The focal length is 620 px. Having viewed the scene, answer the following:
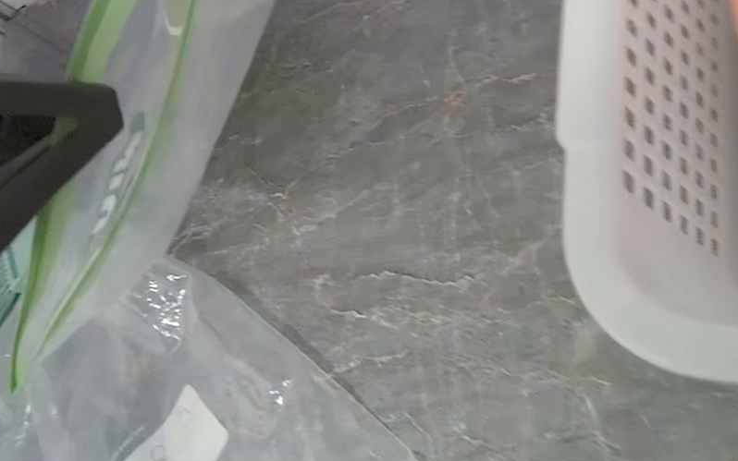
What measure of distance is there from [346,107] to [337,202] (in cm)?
6.1

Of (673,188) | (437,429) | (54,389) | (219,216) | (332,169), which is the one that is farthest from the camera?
(54,389)

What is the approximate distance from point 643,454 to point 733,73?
15.5cm

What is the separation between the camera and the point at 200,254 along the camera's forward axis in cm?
43.5

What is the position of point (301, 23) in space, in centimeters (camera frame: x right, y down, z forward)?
(-4.9, -14.0, 44.4)

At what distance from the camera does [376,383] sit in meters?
0.329

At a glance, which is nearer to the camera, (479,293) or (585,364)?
(585,364)

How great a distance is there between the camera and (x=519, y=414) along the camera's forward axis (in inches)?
11.18

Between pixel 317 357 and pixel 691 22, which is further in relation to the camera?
pixel 317 357

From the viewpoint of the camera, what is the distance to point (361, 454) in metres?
0.321

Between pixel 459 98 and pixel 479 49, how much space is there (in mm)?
29

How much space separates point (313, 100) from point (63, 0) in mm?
442

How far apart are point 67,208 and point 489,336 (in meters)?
0.194

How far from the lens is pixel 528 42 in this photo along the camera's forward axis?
1.105 ft

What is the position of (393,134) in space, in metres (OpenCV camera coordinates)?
(0.014, -0.054, 0.370)

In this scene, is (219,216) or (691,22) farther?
(219,216)

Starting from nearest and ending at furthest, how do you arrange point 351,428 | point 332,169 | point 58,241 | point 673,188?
point 58,241 → point 673,188 → point 351,428 → point 332,169

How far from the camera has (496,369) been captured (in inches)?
11.64

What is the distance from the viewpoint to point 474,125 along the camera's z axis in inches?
13.40

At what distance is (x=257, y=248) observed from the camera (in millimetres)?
405

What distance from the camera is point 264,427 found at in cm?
35.9

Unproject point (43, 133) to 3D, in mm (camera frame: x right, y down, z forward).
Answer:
(-98, -28, 185)

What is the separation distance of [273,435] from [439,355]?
0.363 ft
